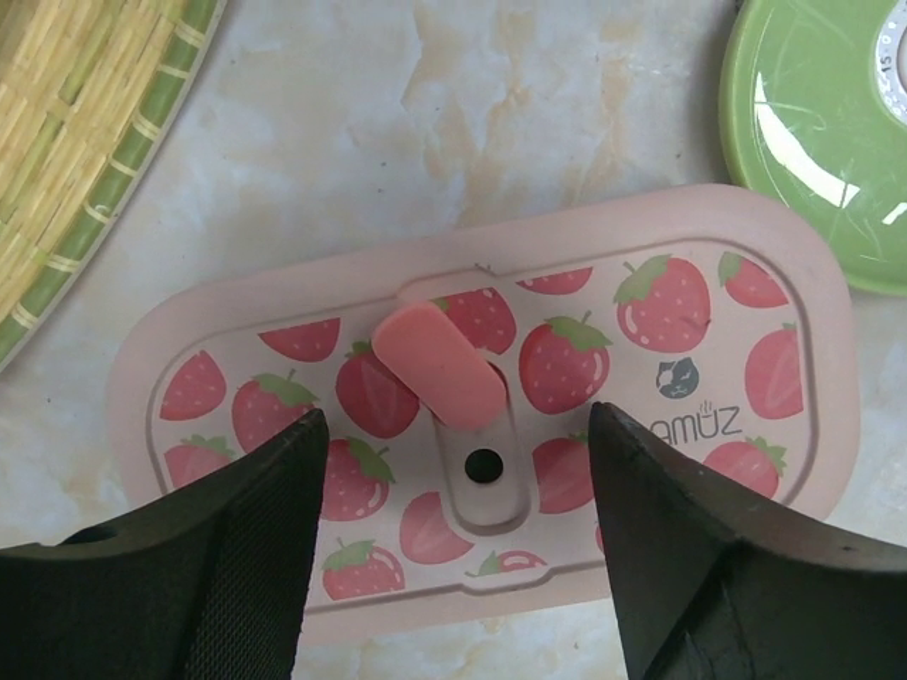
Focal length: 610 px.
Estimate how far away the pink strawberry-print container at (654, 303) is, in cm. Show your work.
True size: about 18.7 cm
Edges: (127, 492), (853, 350)
Apparent size = sqrt((853 - 127)^2 + (492 - 350)^2) = 740 px
Distance = focal length * true size / apparent size = 610 * 18.7 / 740 = 15.4 cm
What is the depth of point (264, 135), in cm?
19.1
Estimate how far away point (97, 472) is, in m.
0.216
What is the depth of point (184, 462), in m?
0.156
